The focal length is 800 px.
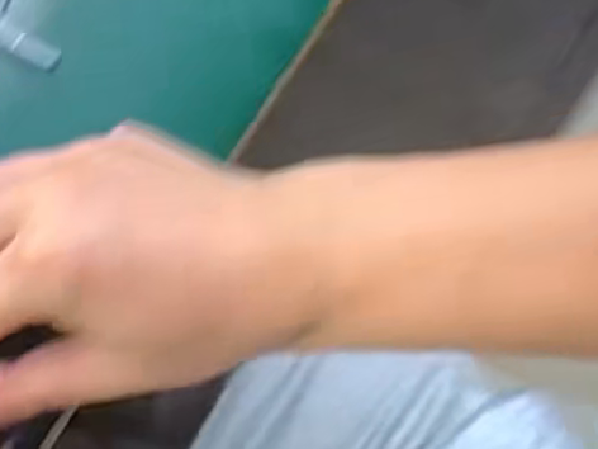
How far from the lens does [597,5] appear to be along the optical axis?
1.22 meters

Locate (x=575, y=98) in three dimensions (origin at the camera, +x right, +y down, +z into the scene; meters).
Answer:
(0.344, -0.165, 1.213)

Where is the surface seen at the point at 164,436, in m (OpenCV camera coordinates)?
(-0.085, 0.133, 0.496)

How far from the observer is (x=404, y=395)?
1.555 ft

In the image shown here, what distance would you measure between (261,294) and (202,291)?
0.064 ft

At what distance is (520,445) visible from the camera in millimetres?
469

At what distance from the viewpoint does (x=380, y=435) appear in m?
0.47

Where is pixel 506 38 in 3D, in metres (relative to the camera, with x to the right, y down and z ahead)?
(0.259, -0.248, 1.210)

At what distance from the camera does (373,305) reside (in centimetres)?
26.8

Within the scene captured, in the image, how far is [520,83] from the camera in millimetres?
1210

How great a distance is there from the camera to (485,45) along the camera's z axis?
1.21 metres

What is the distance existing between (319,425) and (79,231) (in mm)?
266

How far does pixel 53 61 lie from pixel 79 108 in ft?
0.07

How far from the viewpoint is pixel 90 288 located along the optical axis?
9.35 inches

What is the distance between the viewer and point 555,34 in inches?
47.91
